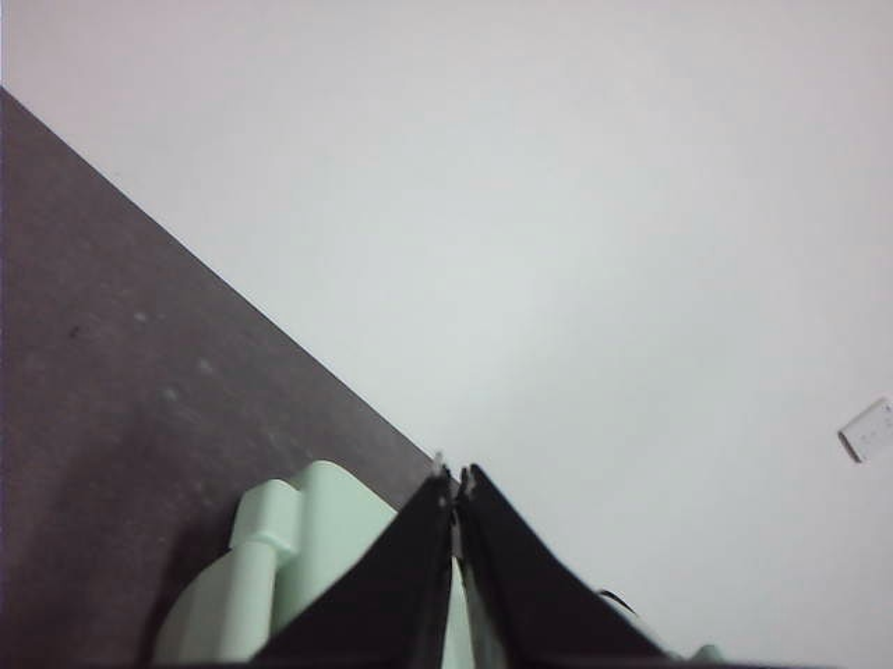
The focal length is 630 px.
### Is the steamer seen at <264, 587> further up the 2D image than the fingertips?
no

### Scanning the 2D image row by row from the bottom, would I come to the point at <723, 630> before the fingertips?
yes

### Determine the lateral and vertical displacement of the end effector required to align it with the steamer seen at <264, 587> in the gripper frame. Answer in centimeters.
8.3 left / 12.6 down

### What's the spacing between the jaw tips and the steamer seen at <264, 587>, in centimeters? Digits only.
18.3

